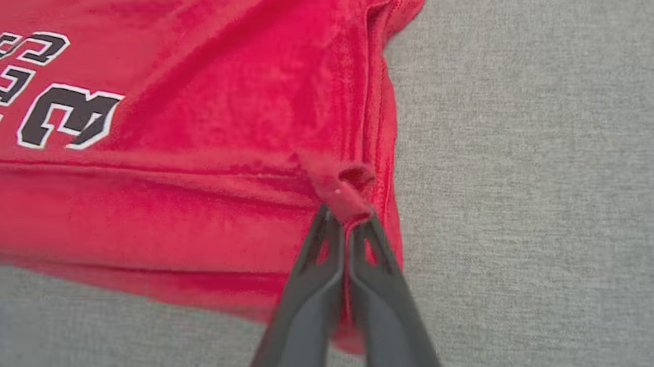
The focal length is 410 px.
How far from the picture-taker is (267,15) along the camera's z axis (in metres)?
0.22

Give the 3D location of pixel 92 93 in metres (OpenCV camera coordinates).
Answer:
(-0.137, -0.053, 0.235)

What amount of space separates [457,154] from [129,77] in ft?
0.62

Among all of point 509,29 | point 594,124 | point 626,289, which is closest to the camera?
point 626,289

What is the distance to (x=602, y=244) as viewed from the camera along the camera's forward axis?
16.6cm

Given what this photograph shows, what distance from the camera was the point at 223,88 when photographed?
0.21m

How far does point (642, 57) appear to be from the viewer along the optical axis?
19.2 cm

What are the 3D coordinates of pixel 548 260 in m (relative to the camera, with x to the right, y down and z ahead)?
(0.092, 0.032, 0.168)

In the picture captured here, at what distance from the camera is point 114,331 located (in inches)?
7.60

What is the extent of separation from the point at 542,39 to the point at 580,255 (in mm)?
110

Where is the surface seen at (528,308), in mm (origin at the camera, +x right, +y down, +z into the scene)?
(81, 51, 164)

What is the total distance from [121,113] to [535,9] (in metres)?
0.22

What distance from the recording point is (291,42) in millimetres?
220

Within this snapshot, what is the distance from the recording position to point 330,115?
193 mm

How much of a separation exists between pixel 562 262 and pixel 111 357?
0.21 meters

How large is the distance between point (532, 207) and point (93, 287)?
0.21 m

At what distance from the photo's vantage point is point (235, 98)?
21.3cm

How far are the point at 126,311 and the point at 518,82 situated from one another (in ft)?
0.72

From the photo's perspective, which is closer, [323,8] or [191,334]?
[191,334]

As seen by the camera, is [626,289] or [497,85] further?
[497,85]

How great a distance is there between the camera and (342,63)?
0.20 m

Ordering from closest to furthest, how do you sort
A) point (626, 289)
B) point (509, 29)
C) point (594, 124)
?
point (626, 289) < point (594, 124) < point (509, 29)

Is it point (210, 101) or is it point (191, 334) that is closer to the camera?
point (191, 334)
